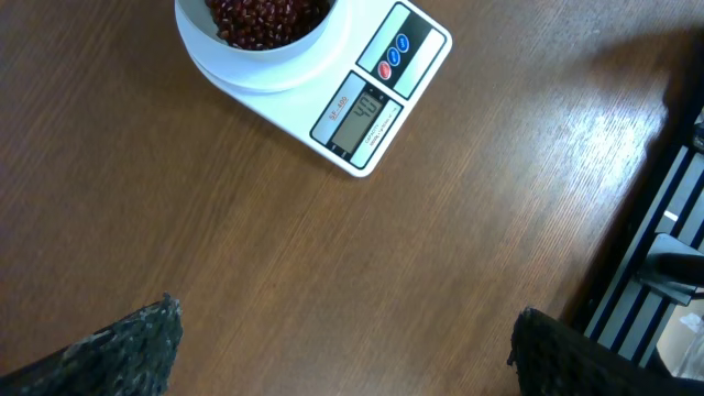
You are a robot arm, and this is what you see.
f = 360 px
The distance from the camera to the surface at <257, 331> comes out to 316 mm.
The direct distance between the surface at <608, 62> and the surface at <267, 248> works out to 362 mm.
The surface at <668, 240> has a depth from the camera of 306 mm.
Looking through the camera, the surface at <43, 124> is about 320 mm away.
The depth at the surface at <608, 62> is 333 mm.
